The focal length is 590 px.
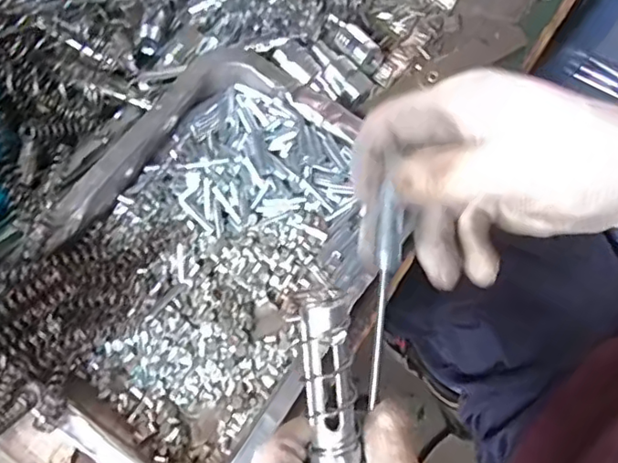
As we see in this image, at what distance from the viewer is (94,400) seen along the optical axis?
1.095ft

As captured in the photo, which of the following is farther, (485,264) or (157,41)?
(157,41)

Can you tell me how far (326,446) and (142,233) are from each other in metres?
0.20

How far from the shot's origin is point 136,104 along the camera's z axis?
1.289ft

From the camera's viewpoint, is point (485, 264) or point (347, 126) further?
point (347, 126)

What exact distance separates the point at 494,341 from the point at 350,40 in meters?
0.29

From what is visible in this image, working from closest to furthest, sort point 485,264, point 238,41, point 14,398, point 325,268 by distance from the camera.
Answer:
point 485,264 → point 14,398 → point 325,268 → point 238,41

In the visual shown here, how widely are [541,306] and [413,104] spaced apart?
29.0 centimetres

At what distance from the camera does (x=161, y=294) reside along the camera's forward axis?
0.36 meters

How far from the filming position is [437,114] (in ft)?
0.87

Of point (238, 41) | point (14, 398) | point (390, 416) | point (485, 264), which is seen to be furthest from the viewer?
point (238, 41)

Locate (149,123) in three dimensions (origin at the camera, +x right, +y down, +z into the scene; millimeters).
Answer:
(-103, -69, 383)

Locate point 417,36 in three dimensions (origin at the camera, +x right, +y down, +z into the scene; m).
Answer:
(0.079, -0.141, 0.437)

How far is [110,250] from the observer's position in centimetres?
36.7

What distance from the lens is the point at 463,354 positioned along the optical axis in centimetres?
55.7

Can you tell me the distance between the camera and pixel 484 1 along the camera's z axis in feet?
1.46

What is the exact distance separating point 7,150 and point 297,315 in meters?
0.20

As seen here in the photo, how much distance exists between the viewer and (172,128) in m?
0.40

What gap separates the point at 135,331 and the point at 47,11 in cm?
22.2

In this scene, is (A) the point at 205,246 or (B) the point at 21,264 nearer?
(B) the point at 21,264

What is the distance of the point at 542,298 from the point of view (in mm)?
490

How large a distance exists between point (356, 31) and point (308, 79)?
5.0 centimetres

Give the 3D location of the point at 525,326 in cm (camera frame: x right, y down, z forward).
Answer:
(18.4, 8.1, 50.0)
